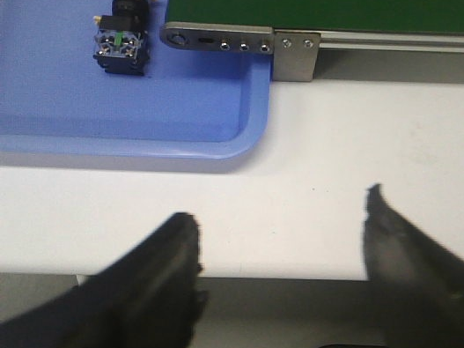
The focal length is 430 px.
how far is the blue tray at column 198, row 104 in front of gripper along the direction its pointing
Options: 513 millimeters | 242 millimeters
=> 242 millimeters
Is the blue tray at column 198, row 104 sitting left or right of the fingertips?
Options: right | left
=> left
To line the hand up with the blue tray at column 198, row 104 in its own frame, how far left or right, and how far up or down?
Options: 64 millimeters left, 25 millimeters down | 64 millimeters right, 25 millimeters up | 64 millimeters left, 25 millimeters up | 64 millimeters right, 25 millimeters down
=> 64 millimeters left, 25 millimeters down
